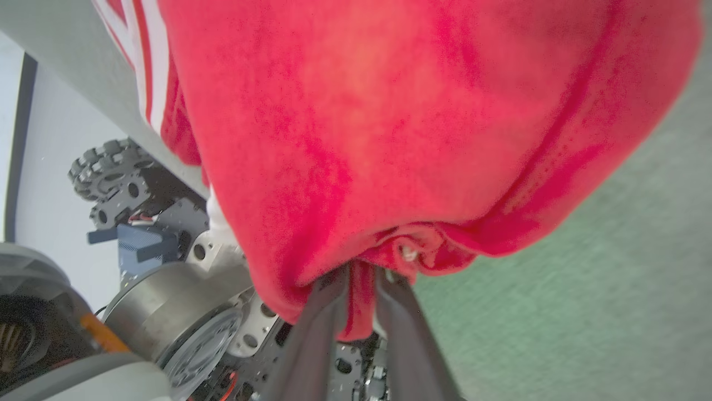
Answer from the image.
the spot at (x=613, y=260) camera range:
9.3 cm
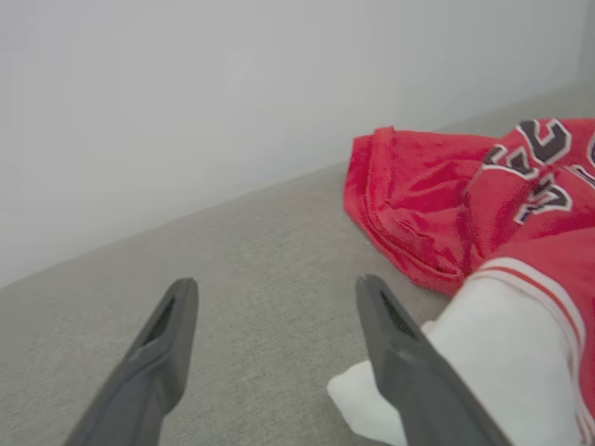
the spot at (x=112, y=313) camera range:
32.7 cm
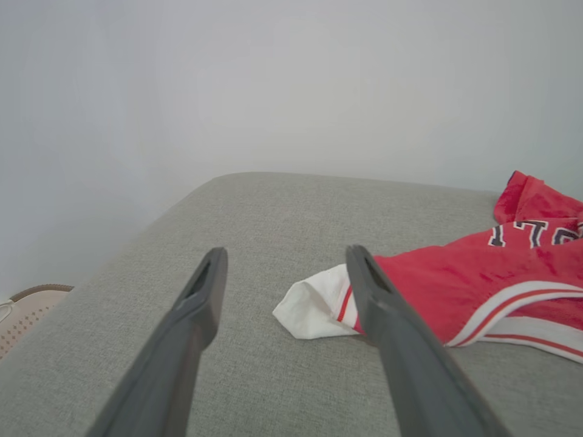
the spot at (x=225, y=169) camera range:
72.5 cm
